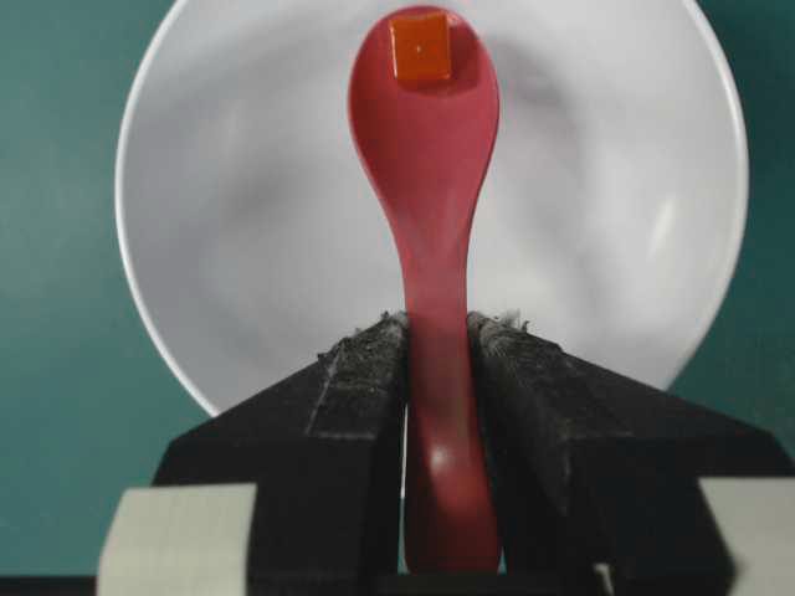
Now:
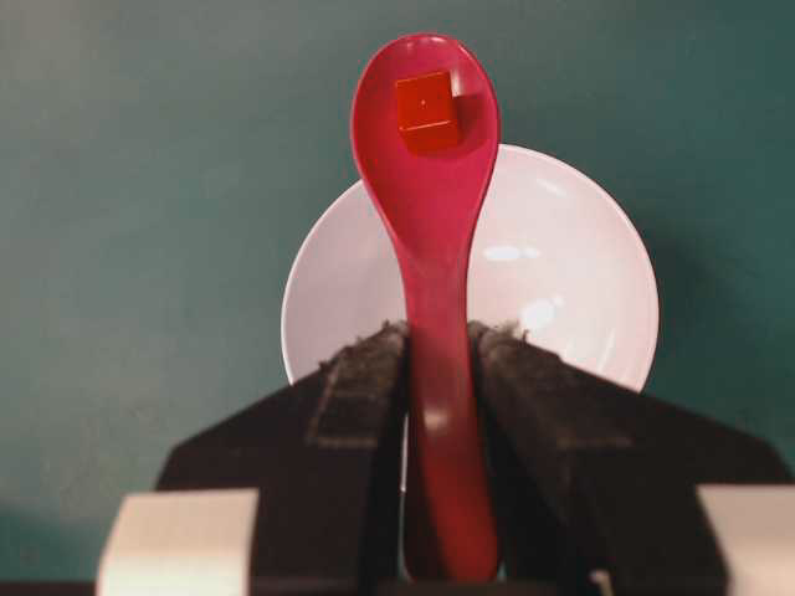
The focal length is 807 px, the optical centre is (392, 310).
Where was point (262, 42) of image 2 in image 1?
out of view
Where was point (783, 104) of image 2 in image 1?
out of view
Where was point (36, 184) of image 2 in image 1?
out of view
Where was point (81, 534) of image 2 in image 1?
out of view
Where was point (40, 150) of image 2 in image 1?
out of view
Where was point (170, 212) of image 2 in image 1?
out of view
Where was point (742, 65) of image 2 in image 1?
out of view
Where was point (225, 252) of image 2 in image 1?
[55, 63]
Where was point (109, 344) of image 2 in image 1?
out of view
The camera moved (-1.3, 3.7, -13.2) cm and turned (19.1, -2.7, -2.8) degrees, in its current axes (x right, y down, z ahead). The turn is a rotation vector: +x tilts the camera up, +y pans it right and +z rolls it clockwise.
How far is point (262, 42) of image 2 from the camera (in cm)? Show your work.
Same point in image 1: out of view, so can't triangulate
Depth ≈ 47.3 cm
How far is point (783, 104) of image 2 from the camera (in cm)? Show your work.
Same point in image 1: out of view, so can't triangulate
Depth ≈ 39.2 cm
